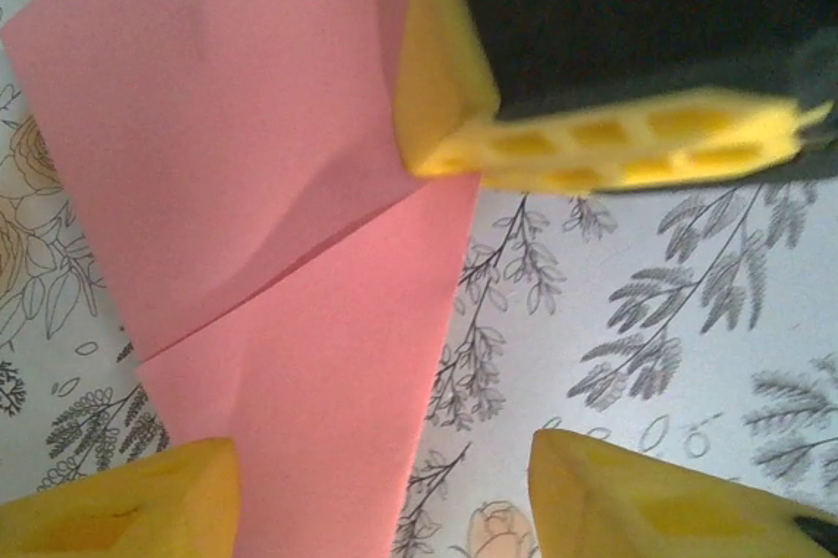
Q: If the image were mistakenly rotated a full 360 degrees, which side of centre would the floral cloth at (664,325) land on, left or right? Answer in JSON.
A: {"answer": "right"}
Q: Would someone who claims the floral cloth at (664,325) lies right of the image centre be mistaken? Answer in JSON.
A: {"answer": "no"}
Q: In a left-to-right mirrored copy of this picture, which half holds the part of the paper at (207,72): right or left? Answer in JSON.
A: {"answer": "right"}
